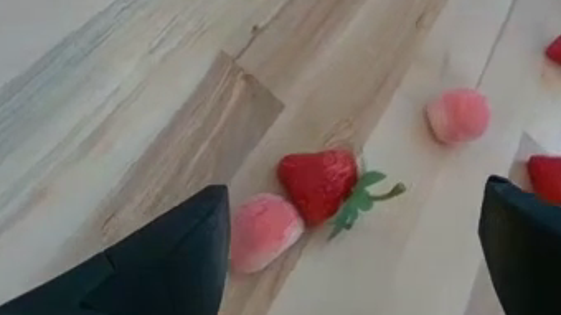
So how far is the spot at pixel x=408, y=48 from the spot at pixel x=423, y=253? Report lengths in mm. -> About 121 millimetres.
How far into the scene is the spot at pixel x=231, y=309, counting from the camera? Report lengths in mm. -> About 211 millimetres.
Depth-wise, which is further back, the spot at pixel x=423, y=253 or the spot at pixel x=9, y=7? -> The spot at pixel x=423, y=253.
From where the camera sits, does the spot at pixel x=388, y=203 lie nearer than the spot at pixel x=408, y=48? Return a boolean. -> True
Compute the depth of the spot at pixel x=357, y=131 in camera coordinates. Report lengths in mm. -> About 271 millimetres.
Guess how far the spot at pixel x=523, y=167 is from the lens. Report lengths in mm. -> About 325 millimetres.
